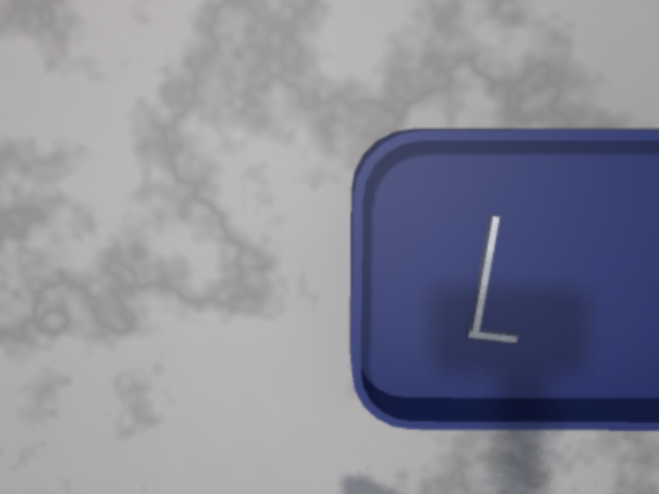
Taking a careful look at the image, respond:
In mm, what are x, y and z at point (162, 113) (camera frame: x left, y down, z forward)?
(55, -43, 237)

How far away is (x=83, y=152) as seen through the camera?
24.0cm

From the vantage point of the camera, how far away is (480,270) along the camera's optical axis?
0.241m

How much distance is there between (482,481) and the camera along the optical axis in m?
0.262

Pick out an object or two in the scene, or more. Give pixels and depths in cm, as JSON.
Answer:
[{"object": "hex key", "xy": [483, 288], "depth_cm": 24.1}, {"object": "tray", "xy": [574, 275], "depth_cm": 24.4}]

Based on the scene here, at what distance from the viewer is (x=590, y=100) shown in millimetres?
237

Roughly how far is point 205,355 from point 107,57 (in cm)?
10.5

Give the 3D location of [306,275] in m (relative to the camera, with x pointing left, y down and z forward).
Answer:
(0.008, 0.010, 0.247)

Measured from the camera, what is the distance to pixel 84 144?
23.9cm

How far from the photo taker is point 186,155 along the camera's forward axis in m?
0.240

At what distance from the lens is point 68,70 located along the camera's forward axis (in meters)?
0.235

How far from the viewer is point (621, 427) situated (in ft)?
0.763
